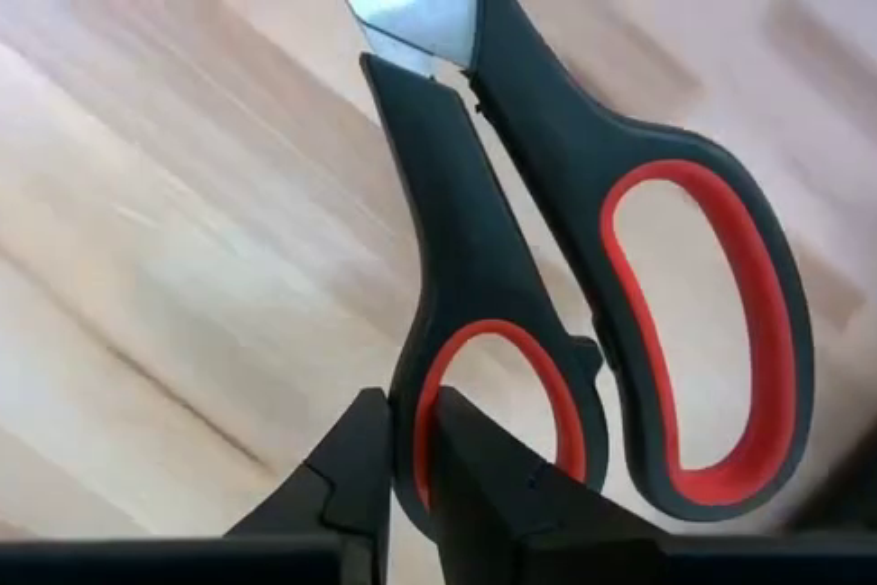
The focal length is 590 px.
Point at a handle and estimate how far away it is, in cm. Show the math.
Pixel: (585, 150)
Edges: (576, 272), (762, 195)
Span in pixels = √((762 − 576)² + (272 − 195)²) = 201 px
True span ≈ 3.3 cm
Depth = focal length × true span ÷ span in pixels = 590 × 3.3 ÷ 201 = 9.7 cm
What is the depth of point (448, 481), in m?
0.085
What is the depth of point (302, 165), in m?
0.158
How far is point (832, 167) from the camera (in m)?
0.150
